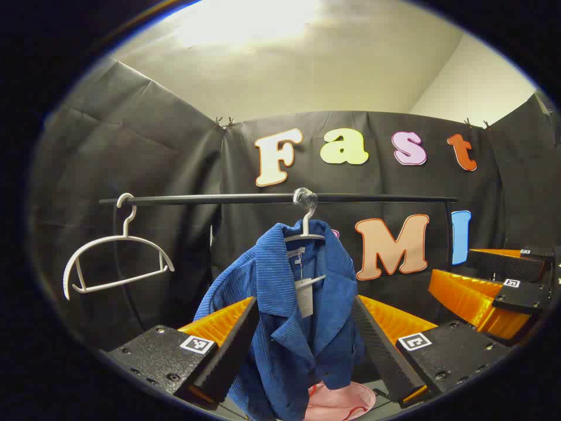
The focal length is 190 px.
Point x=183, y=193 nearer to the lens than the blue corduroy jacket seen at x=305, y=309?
no
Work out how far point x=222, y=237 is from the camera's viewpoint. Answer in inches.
About 36.6 inches from the camera.
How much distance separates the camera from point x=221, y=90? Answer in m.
Looks like 1.825 meters.
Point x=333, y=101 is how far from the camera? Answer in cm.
Close to 187.3 centimeters.
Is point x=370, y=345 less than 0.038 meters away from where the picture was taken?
no
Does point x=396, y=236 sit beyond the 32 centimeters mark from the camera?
yes
